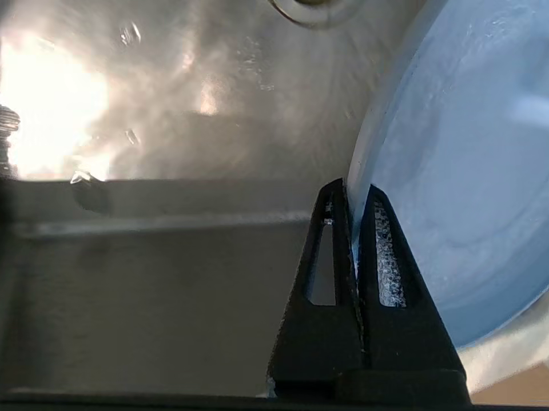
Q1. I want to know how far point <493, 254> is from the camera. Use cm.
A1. It's roughly 19.2cm from the lens.

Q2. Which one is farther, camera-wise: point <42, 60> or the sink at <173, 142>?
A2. That would be the sink at <173, 142>.

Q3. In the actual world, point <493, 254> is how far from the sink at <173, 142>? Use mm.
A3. Roughly 279mm.

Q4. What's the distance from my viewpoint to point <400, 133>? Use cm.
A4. 13.6cm, roughly.

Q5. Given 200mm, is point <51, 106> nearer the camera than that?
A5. no

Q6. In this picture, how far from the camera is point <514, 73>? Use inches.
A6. 5.8in.

